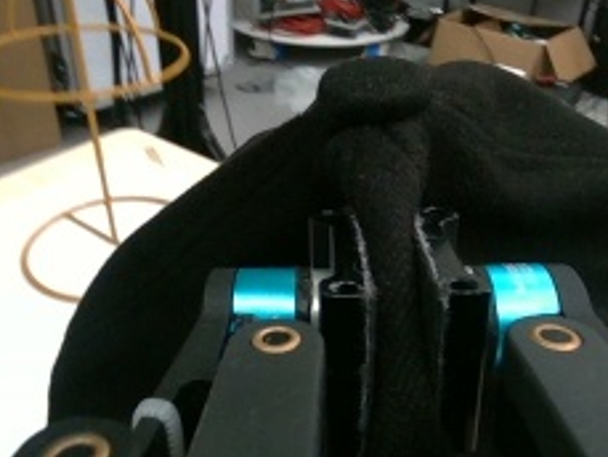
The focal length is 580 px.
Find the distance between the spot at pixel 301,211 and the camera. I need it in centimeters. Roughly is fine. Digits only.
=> 12
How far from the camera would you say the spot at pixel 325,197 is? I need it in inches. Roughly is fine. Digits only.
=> 4
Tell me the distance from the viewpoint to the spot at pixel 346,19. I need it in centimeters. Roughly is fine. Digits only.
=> 286
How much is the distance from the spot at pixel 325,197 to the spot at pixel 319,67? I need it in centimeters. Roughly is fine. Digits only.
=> 286
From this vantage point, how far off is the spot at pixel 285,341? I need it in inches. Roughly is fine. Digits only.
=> 3
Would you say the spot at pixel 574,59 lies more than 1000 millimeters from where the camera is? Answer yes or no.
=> yes
